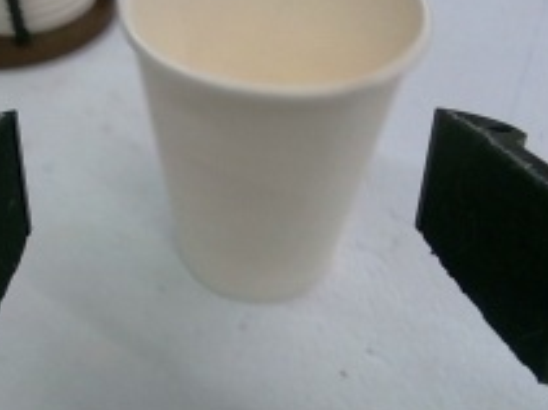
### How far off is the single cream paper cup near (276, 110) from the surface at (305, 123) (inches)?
0.3 in

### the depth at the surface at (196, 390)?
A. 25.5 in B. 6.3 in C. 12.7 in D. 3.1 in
B. 6.3 in

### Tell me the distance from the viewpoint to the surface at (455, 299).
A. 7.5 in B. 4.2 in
A. 7.5 in

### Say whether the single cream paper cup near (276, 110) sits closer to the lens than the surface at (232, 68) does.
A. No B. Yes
B. Yes

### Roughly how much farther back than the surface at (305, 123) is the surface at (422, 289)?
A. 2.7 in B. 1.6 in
A. 2.7 in

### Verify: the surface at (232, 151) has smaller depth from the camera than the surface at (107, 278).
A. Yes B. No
A. Yes

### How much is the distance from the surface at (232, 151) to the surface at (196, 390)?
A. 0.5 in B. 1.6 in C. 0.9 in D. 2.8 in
D. 2.8 in

